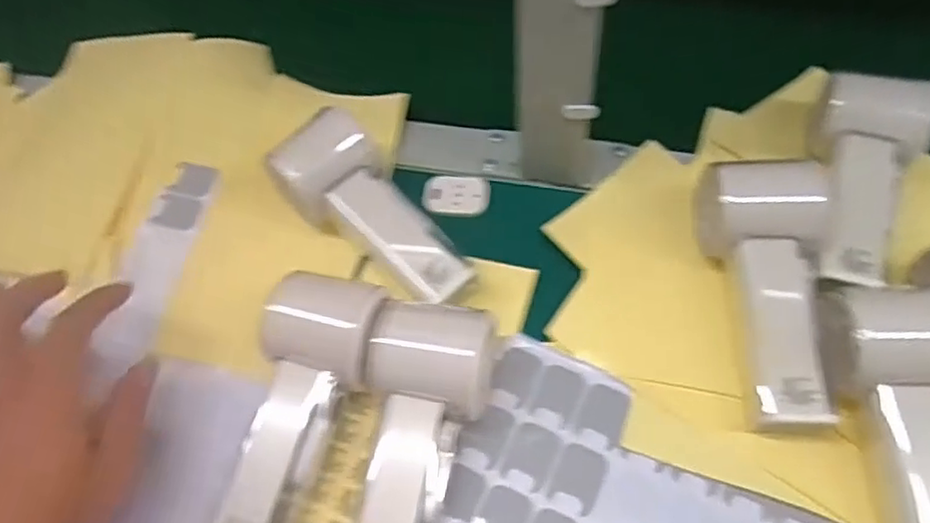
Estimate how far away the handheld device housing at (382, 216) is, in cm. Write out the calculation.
Edges: (298, 128), (438, 303)
Real size ≈ 13.7 cm
Size in pixels = √((438 − 298)² + (303 − 128)²) = 224 px
Focal length ≈ 670 px
Distance from the camera = focal length × real size ÷ size in pixels = 670 × 13.7 ÷ 224 = 41.0 cm
